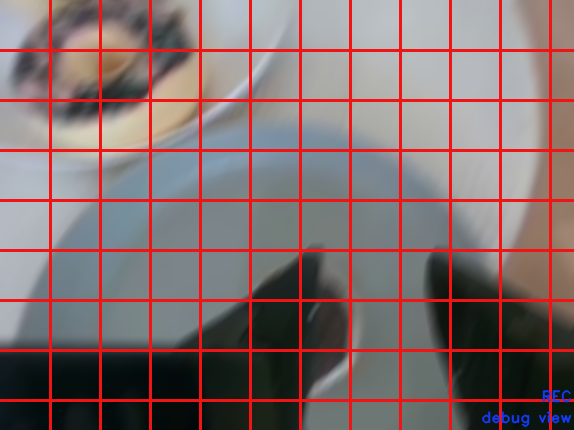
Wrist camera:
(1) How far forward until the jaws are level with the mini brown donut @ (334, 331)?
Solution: Roughly 36 millimeters ahead of the tips.
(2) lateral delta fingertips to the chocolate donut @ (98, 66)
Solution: Just about 120 millimeters to the left.
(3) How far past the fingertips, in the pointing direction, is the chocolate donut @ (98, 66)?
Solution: Approximately 91 millimeters.
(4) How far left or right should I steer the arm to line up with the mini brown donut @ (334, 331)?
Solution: I'd say 12 millimeters to the left.
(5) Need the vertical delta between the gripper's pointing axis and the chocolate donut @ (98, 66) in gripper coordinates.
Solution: Target offset 57 millimeters up.
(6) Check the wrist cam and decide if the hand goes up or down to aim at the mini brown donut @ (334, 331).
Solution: Move the hand down.
